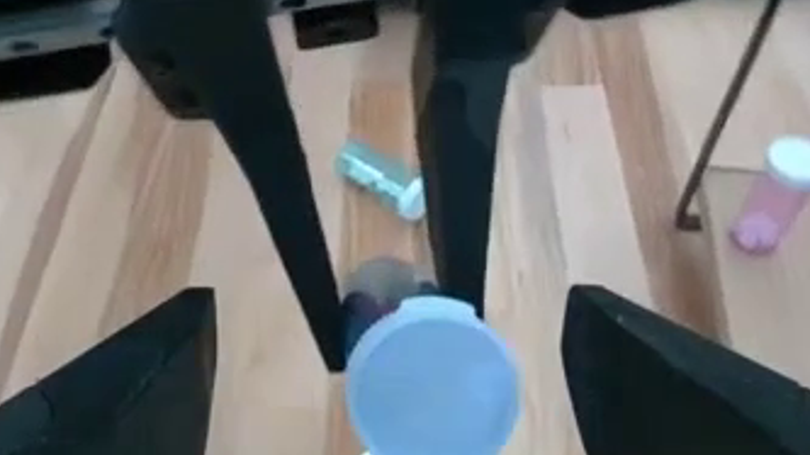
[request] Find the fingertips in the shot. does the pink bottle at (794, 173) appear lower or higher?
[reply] higher
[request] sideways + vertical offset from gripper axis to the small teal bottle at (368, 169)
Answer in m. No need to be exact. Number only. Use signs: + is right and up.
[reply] [0.01, -0.11]
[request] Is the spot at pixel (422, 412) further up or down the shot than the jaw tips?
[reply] down
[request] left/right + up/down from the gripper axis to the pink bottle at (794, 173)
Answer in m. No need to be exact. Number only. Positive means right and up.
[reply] [0.20, -0.06]
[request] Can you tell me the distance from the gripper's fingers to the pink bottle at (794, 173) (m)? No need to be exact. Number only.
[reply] 0.31
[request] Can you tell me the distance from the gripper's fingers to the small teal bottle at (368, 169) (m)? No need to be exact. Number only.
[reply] 0.38
